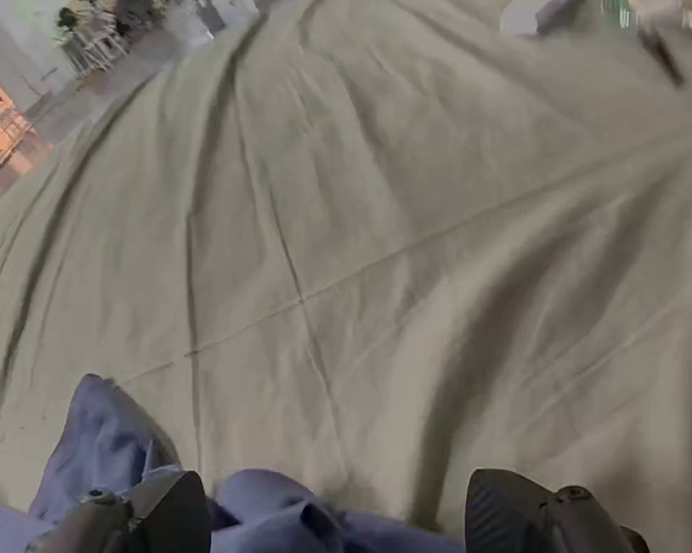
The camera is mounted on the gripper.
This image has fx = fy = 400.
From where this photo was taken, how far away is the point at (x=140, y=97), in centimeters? Approximately 64.4 centimeters.
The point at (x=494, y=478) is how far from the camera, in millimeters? Approximately 92 millimeters.
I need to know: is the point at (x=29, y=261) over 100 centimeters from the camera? No.
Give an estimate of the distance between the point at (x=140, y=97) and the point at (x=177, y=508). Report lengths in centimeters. Approximately 76.5 centimeters.
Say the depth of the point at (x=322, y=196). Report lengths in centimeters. Approximately 27.5 centimeters.
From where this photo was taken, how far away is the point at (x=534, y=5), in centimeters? Approximately 32.2 centimeters.
